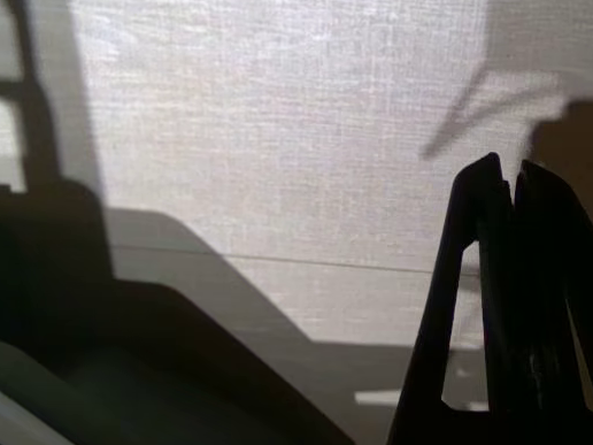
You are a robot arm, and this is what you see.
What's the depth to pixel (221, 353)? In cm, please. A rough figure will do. Approx. 56 cm.
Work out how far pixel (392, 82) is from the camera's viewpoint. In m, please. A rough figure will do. Approx. 0.45 m.
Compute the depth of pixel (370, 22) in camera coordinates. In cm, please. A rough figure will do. Approx. 44 cm.
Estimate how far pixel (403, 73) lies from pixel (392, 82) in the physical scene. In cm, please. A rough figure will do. Approx. 1 cm.
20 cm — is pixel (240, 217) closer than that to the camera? No.
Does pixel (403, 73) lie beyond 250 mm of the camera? Yes.
